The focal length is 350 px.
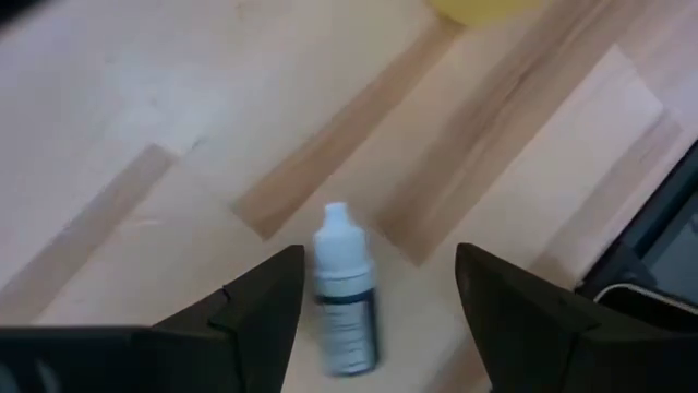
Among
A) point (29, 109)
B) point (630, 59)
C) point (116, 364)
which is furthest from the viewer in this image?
point (630, 59)

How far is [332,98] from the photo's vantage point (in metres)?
0.104

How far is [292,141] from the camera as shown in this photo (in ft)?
0.337

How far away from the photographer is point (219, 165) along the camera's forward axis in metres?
0.099

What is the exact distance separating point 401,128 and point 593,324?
0.071m

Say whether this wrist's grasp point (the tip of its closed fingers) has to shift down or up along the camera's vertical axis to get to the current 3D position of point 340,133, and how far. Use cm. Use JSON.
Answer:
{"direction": "up", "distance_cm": 3.9}

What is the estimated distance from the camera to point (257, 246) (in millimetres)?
103

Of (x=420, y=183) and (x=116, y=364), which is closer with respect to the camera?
(x=116, y=364)

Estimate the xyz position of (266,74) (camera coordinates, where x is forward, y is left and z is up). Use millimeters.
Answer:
(100, 24, 36)

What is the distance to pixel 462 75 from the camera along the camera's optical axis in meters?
0.112

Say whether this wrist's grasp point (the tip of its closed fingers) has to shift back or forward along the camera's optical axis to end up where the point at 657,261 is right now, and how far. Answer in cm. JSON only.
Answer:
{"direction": "forward", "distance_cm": 2.4}

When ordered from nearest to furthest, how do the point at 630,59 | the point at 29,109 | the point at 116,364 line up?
the point at 116,364 → the point at 29,109 → the point at 630,59

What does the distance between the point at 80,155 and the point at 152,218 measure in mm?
24

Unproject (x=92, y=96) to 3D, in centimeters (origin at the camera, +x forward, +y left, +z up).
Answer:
(9.1, 6.8, 2.7)

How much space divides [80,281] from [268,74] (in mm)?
76

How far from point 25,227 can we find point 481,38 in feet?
0.462

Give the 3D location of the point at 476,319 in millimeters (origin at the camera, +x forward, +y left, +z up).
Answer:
(92, -33, -31)

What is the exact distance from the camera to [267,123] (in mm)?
101

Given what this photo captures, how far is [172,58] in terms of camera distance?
95 mm

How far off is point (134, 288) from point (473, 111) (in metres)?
0.114

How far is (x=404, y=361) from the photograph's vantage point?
0.115 meters

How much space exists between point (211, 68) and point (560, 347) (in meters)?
0.104

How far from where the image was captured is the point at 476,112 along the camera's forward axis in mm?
114

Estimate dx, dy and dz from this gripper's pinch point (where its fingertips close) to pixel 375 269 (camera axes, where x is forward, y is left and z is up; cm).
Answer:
(0.1, 0.2, -0.2)

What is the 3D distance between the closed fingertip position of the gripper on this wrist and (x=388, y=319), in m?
0.019
